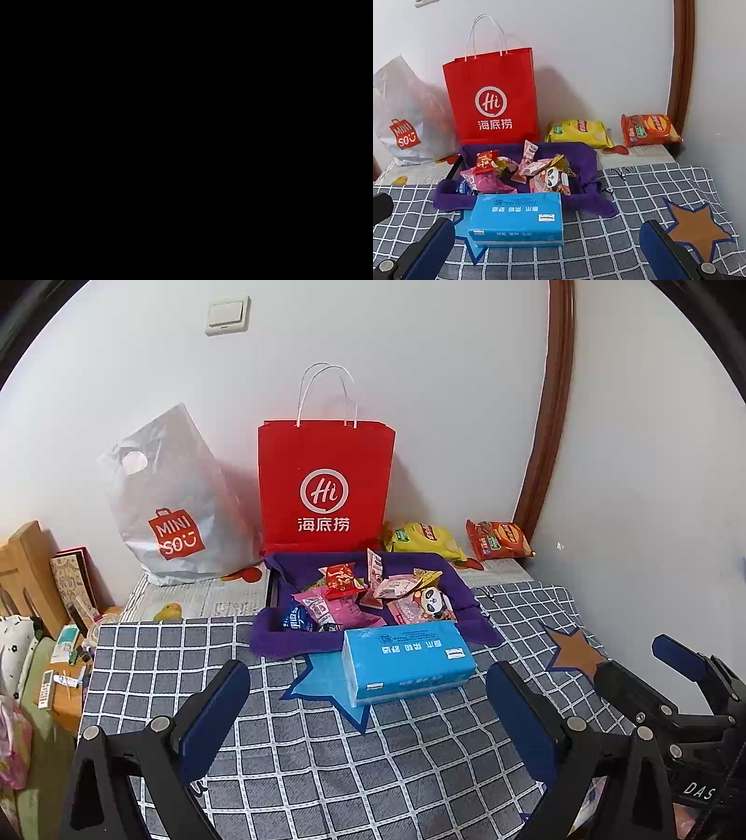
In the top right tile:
**Question:** how far is it the yellow chip bag at (579, 133) to the purple cloth tray at (587, 165)
**Answer:** Approx. 14.2 cm

**Question:** I'd like to know the width of the blue tissue pack at (517, 219).
**Answer:** Approx. 9.3 cm

**Question:** Which of the orange chip bag at (649, 129) and the red paper bag at (493, 98) is at the front, depth-wise?
**Answer:** The red paper bag

**Question:** Roughly how far is the grey plastic shopping bag at (409, 119) from the red paper bag at (493, 98) in the actual scene?
**Answer:** Approx. 23.8 cm

**Question:** Which is more close to camera, the purple cloth tray at (587, 165) or the yellow chip bag at (579, 133)?
**Answer:** The purple cloth tray

